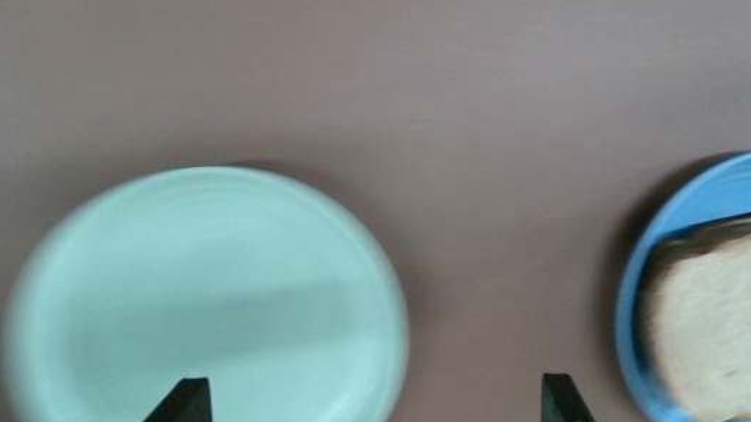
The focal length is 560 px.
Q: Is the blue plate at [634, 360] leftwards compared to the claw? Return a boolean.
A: false
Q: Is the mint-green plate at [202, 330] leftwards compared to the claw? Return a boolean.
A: true
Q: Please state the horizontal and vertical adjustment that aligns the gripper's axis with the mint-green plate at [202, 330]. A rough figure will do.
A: left: 0.11 m and down: 0.04 m
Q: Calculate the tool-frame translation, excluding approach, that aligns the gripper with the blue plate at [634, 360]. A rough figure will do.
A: right: 0.15 m and down: 0.07 m
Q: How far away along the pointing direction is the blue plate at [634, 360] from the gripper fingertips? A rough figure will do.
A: about 0.17 m
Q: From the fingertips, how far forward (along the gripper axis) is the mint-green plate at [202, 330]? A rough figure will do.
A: about 0.15 m
